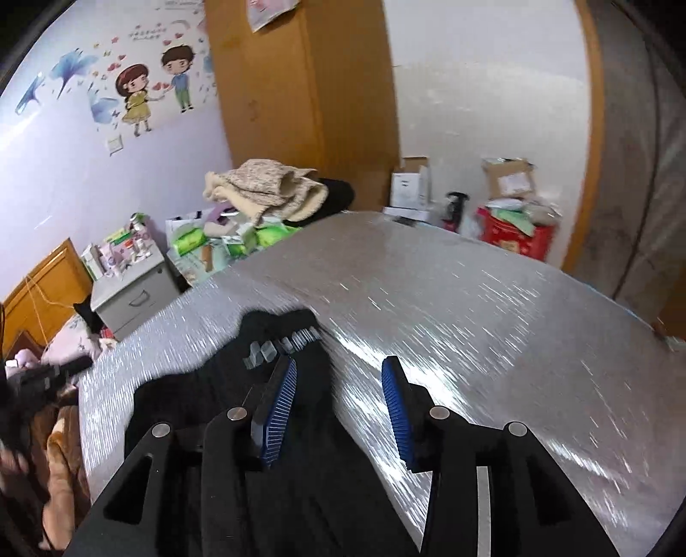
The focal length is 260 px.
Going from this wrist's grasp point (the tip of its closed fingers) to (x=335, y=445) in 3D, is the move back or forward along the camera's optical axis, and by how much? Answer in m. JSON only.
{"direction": "forward", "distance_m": 0.076}

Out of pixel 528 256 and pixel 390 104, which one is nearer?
pixel 528 256

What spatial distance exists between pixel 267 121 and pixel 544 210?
3.963ft

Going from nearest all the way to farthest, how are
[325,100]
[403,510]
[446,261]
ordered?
[403,510]
[446,261]
[325,100]

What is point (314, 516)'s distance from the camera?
15.5 cm

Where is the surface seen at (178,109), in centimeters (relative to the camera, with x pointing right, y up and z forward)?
(-91.6, 103.7, 99.2)

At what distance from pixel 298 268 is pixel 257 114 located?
3.321 ft

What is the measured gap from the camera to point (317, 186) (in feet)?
2.536

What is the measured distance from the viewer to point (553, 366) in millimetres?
231

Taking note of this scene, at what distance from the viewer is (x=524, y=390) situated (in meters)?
0.220

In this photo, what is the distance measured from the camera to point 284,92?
2.666ft

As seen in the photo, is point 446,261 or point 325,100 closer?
point 446,261

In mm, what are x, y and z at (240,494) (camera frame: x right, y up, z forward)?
(-23, -46, 44)

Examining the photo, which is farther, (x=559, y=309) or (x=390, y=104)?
(x=390, y=104)

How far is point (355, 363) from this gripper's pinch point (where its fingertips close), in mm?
163

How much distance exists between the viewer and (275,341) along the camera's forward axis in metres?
0.281

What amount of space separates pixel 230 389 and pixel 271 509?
13.3 centimetres

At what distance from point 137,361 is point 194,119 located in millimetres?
1452

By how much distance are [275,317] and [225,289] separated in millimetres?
185

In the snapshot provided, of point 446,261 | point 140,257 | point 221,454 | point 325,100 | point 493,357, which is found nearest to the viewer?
point 221,454

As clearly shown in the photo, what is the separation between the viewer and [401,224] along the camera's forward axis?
53.9 cm

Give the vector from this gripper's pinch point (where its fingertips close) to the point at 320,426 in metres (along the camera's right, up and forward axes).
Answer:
(-0.021, -0.082, 0.087)

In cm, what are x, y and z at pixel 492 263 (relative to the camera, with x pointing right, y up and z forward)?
(25.4, 5.3, 39.3)

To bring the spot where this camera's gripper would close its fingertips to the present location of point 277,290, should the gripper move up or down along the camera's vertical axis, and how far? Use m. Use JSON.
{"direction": "up", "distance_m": 0.044}

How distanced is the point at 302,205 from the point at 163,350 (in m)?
0.608

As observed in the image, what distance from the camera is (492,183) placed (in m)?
0.902

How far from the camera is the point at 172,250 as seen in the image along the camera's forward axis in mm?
938
